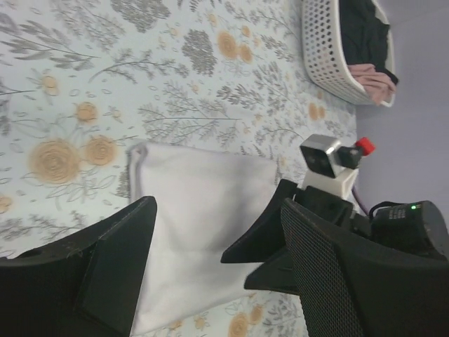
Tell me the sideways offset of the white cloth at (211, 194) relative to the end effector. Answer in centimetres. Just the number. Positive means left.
+0.9
